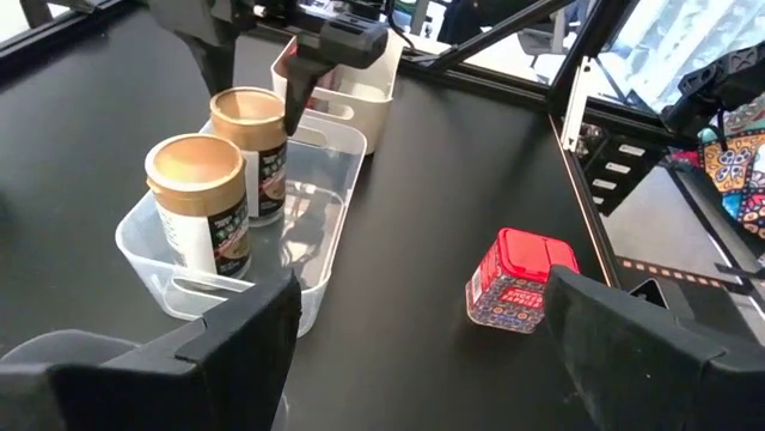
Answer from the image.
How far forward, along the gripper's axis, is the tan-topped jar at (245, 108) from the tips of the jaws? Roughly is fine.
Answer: 22 centimeters
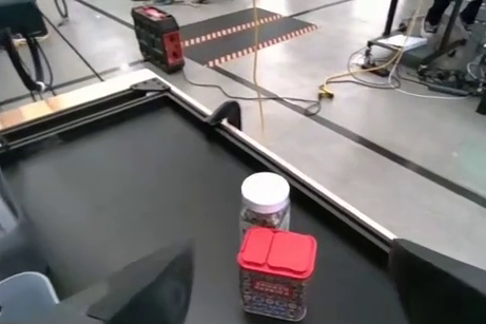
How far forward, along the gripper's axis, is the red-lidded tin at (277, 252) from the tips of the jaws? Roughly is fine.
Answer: 18 centimeters
